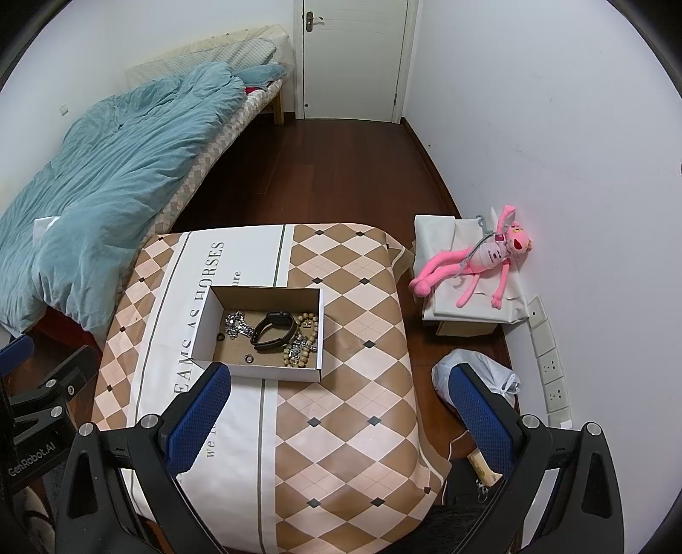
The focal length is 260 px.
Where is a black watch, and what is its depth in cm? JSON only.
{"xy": [282, 320], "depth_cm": 38.8}
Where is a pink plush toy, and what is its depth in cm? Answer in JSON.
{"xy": [512, 241], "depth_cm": 64.2}
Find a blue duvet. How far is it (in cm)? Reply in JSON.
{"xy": [162, 128], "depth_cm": 61.5}
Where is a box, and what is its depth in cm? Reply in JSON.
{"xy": [254, 301], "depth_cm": 39.4}
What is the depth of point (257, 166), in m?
1.462
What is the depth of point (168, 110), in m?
0.898
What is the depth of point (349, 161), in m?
1.528
